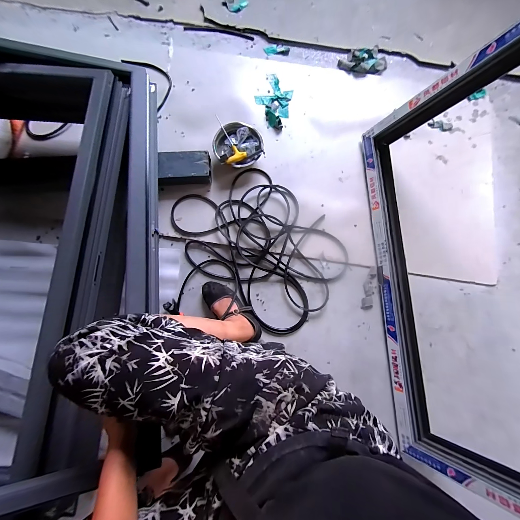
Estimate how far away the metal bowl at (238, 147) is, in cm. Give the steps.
Edges: (212, 144), (263, 144)
Physical size ≈ 19.1 cm
Size in pixels = 263 − 212 = 51 px
Focal length ≈ 220 px
Depth = focal length × physical size / size in pixels = 220 × 19.1 / 51 = 82.4 cm
